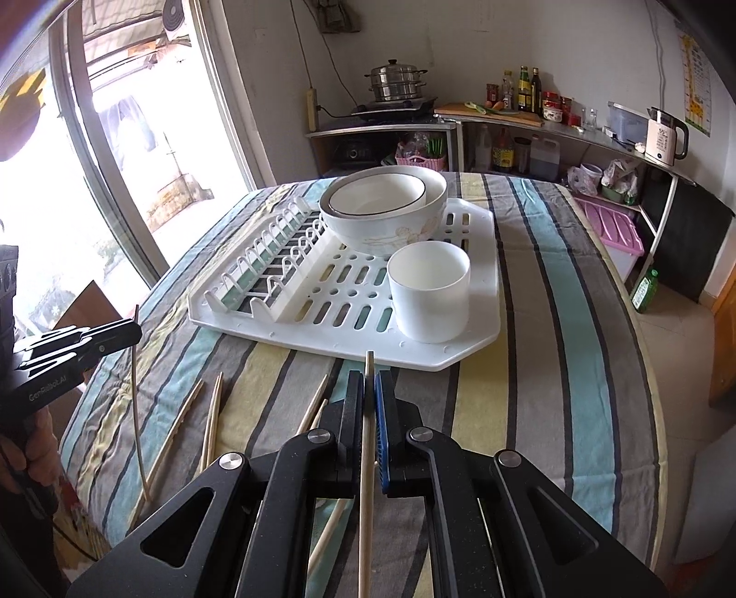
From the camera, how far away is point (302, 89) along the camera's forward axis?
1.052m

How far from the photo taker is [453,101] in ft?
3.797

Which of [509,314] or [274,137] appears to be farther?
[274,137]

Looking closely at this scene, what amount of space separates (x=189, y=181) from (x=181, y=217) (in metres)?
0.556

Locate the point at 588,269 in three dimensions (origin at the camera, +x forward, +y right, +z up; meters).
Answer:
(0.274, 0.280, 0.049)

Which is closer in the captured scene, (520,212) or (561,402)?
(561,402)

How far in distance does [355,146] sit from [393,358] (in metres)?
1.387

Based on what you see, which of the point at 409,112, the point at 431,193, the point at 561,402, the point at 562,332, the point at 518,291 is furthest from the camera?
the point at 409,112

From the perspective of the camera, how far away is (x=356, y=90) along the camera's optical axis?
1.306 metres

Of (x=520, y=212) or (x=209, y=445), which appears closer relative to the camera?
(x=209, y=445)

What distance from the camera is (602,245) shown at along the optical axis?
29.8 centimetres

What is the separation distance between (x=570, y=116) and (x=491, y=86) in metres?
0.428

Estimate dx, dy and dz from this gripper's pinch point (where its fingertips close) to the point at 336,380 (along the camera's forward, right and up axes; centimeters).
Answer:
(11.4, -2.7, -2.7)

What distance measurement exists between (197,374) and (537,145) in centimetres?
154.1

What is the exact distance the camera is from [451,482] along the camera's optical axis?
0.056 m

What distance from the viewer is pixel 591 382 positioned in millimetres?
187

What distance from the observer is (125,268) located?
0.792m

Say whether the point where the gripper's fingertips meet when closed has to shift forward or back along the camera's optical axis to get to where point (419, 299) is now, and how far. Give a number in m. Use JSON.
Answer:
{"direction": "forward", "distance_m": 0.076}

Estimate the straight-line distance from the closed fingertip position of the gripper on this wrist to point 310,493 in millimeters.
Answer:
73

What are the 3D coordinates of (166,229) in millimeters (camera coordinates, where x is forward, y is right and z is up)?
(2750, -2444, 967)

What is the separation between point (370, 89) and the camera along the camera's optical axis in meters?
1.104

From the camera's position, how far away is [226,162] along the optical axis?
1.136m

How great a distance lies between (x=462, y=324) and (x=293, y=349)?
0.514ft

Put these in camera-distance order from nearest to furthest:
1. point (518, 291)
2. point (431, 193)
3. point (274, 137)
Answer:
point (518, 291) → point (431, 193) → point (274, 137)

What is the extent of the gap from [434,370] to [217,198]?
3.173m

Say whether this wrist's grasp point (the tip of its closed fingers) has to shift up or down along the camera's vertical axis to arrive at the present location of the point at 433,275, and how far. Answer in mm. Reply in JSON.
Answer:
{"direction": "up", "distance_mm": 66}

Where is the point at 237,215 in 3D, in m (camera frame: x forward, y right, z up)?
(0.561, -0.287, 0.206)
